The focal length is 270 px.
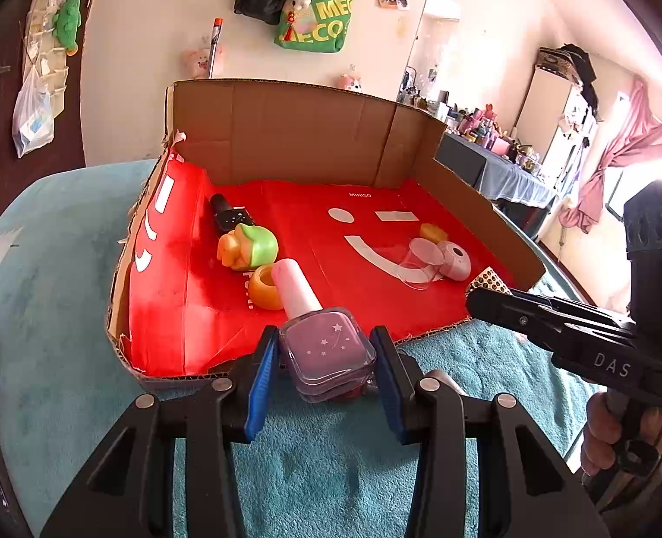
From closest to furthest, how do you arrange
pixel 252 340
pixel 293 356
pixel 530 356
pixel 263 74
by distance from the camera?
pixel 293 356 < pixel 252 340 < pixel 530 356 < pixel 263 74

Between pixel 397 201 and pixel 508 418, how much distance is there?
363mm

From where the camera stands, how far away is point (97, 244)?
0.620 ft

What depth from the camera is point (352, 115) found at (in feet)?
0.983

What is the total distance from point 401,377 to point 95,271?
25.0 centimetres

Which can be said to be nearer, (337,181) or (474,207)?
(474,207)

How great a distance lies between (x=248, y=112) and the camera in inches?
10.06

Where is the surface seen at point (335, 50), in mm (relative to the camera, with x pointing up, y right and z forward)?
(1009, 29, 926)

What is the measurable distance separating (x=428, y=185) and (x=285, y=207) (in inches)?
8.73

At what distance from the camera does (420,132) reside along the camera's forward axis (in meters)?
0.346

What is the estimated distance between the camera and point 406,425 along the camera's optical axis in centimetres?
6.5

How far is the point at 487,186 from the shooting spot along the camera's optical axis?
108.8cm

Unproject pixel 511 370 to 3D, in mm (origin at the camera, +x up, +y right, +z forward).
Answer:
(-96, 171, 196)

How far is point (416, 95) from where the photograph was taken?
4.390 feet

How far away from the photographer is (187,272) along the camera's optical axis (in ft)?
0.569

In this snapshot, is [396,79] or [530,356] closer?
[530,356]

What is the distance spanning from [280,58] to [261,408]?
1.375m

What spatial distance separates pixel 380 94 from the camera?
127.0 cm

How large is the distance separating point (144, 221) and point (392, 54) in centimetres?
156.3

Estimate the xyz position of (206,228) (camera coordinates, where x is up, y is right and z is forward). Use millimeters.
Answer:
(38, -115, 225)

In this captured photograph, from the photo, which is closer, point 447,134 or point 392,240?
point 392,240

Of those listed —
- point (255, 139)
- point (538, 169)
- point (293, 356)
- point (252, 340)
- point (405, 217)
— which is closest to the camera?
point (293, 356)

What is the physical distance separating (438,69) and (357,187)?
157.3 cm
